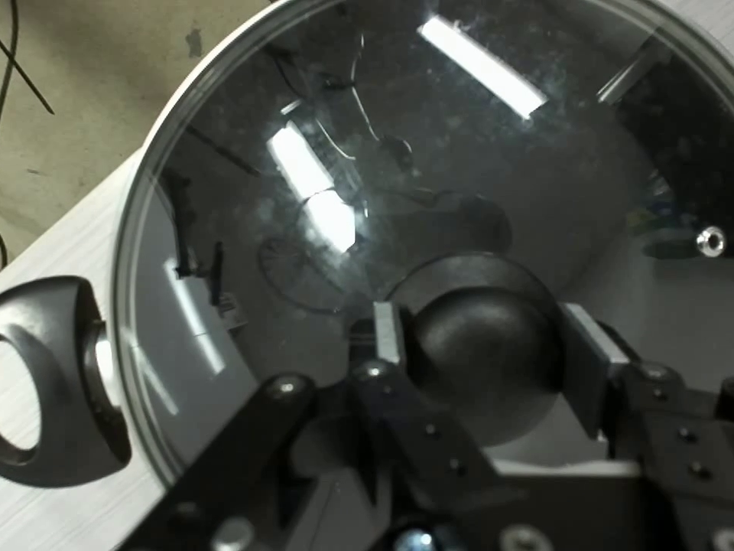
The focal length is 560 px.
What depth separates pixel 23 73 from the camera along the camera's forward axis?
4.079 feet

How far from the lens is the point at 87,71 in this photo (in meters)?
1.237

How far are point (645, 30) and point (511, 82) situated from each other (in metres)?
0.047

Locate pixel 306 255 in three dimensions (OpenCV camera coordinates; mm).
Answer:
(-23, -8, 219)

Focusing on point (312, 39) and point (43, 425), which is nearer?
point (312, 39)

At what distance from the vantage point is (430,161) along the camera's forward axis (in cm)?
21.3

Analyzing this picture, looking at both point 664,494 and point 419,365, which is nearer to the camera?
point 664,494

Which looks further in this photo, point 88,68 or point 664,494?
point 88,68

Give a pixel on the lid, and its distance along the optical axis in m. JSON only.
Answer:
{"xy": [494, 190], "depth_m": 0.214}

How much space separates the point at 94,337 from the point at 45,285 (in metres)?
0.028

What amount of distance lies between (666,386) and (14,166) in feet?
4.831

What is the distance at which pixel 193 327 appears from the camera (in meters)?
0.225

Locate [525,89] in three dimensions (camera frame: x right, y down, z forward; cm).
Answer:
(5.8, -6.8, 20.5)

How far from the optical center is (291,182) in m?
0.215

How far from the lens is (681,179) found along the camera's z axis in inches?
8.12

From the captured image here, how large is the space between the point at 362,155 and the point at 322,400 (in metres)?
0.118

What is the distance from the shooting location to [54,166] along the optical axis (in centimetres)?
127.6

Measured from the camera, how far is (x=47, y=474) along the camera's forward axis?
0.228 meters
